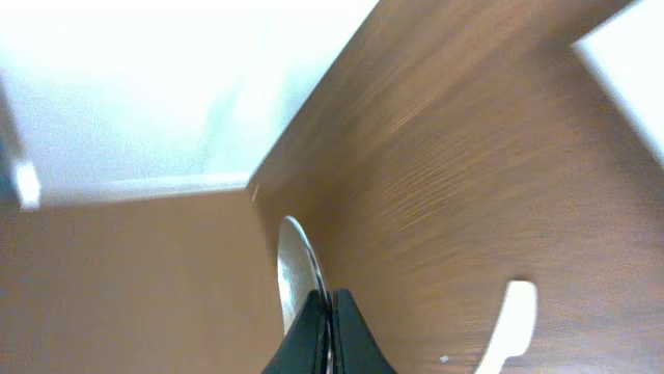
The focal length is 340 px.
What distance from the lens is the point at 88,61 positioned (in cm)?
35.5

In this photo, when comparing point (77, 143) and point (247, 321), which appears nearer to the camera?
point (77, 143)

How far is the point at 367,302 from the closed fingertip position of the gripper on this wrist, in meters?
0.400

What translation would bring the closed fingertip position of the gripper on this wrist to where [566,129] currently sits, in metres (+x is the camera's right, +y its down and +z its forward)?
(0.183, -0.079, 0.164)

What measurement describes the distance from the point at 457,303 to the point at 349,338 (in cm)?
33.3

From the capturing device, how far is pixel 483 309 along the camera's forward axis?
0.332 metres

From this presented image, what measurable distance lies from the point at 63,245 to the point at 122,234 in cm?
8.4

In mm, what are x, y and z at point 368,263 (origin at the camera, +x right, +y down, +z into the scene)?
(49, 103, 462)

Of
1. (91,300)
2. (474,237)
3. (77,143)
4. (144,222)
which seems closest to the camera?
(474,237)

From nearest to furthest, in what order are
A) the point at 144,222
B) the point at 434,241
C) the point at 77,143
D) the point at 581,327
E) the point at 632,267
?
the point at 632,267, the point at 581,327, the point at 434,241, the point at 77,143, the point at 144,222

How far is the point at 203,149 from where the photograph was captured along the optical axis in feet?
1.916

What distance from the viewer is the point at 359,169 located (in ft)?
1.493

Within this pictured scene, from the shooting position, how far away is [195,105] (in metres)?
0.474

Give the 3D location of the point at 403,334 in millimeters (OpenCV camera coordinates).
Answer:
(89, 185, 425)

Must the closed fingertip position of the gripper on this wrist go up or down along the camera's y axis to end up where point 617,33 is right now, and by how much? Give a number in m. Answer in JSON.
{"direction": "up", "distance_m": 0.121}

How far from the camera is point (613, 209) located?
9.52 inches

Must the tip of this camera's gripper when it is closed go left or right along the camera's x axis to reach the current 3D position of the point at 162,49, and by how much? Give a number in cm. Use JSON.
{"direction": "left", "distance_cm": 18.7}

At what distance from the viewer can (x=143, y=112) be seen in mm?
454

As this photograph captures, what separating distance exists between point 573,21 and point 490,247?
197mm

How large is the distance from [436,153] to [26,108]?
18.47 inches

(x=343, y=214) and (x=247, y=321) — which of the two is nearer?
(x=343, y=214)

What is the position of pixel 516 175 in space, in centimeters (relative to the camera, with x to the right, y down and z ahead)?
(16.1, -1.1, 29.4)

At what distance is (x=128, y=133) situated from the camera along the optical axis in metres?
0.482

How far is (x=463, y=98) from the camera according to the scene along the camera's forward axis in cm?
32.5

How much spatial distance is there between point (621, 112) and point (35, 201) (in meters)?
0.766

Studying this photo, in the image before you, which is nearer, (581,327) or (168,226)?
(581,327)

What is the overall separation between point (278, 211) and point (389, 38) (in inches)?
15.01
